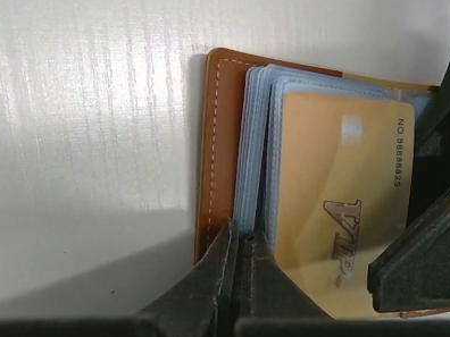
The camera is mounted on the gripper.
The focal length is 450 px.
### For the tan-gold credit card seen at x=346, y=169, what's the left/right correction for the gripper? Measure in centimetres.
right 3.4 centimetres

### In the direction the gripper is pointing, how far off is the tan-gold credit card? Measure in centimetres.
2.1 centimetres

